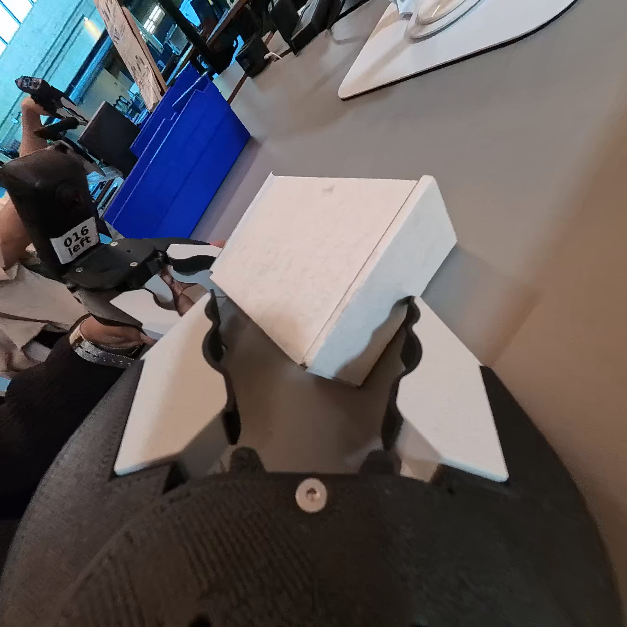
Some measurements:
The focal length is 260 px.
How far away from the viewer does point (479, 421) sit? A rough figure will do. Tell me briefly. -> From the lens, point (479, 421) is about 0.07 m away.
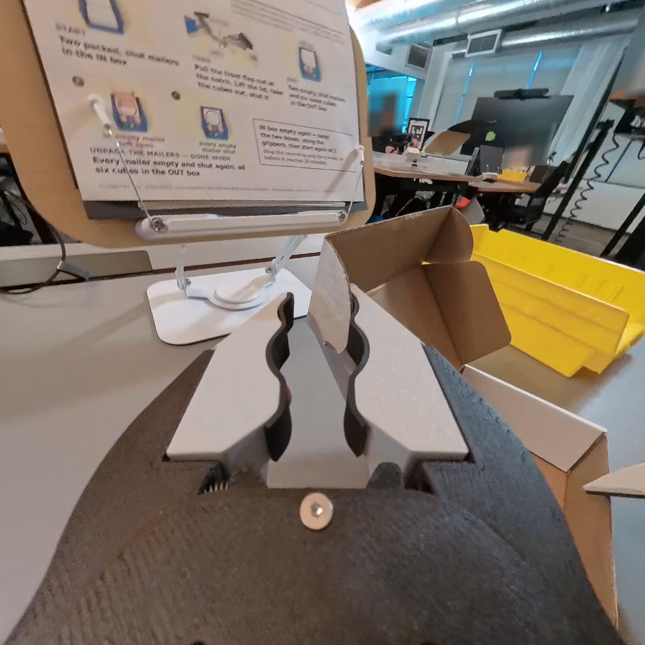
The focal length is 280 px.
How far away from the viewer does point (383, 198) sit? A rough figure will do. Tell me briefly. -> From the lens, point (383, 198) is about 2.82 m away.
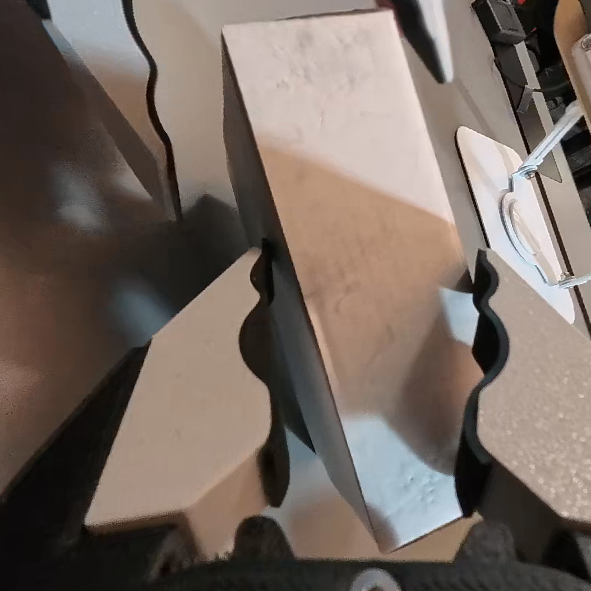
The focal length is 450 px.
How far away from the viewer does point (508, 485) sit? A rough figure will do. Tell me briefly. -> From the lens, point (508, 485) is about 0.06 m away.
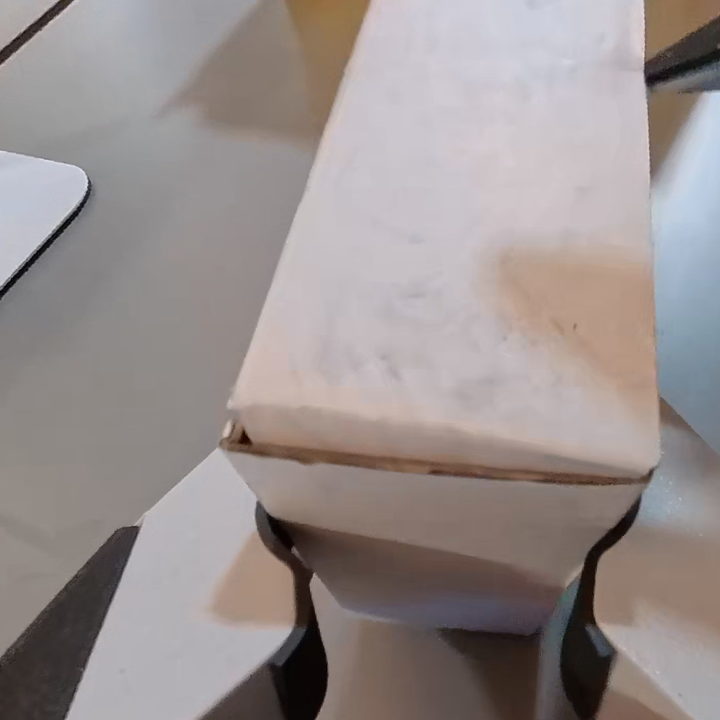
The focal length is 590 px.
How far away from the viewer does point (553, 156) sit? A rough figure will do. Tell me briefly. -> From the lens, point (553, 156) is about 0.09 m away.
